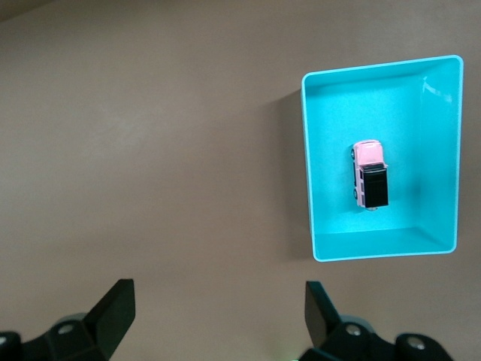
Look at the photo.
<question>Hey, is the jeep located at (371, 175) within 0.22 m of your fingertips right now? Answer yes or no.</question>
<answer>no</answer>
